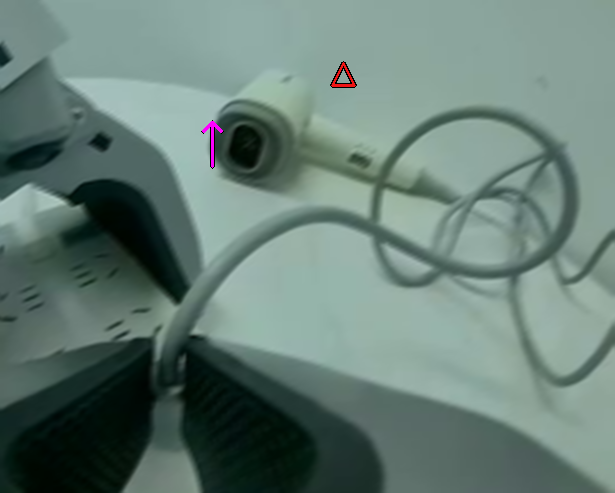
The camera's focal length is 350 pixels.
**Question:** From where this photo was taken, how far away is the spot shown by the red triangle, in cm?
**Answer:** About 36 centimetres

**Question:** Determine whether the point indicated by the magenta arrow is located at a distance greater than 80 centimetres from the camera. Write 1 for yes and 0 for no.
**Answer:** 0

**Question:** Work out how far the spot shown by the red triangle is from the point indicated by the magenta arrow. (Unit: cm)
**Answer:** About 16 centimetres

